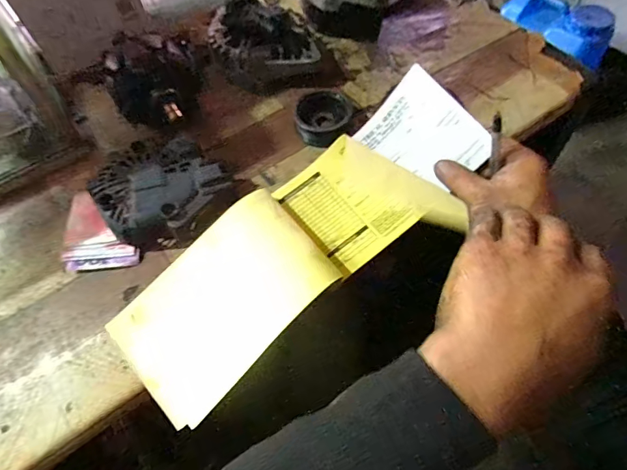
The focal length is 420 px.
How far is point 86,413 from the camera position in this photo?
338 mm

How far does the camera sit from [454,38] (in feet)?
1.769

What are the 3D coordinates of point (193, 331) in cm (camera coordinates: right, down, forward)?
(-10.1, 8.1, 35.2)

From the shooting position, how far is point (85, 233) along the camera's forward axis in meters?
0.401

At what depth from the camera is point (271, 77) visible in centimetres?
48.8

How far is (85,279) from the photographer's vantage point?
1.275ft

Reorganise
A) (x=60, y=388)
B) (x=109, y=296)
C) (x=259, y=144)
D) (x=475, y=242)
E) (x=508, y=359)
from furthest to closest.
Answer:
(x=259, y=144) → (x=109, y=296) → (x=60, y=388) → (x=475, y=242) → (x=508, y=359)

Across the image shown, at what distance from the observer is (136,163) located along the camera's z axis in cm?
40.3

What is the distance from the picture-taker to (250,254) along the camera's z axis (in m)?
0.358

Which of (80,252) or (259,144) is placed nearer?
(80,252)

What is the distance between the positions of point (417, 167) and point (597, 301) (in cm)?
21.6

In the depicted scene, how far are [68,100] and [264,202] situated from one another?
1.048 feet

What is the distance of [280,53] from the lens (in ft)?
1.569

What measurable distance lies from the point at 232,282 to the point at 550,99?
1.346ft

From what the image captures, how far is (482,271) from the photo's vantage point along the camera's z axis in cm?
24.6

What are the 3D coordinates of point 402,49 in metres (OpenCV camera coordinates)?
(0.112, -0.234, 0.524)

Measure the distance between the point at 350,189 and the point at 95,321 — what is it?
258mm

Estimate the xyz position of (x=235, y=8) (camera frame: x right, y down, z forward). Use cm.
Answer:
(-9.1, -26.3, 48.6)

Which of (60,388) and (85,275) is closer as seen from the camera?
(60,388)

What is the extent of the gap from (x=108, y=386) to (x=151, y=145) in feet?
0.741

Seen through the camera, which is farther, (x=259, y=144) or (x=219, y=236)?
(x=259, y=144)

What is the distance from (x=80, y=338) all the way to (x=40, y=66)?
0.334 metres

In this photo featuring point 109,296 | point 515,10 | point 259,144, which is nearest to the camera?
point 109,296
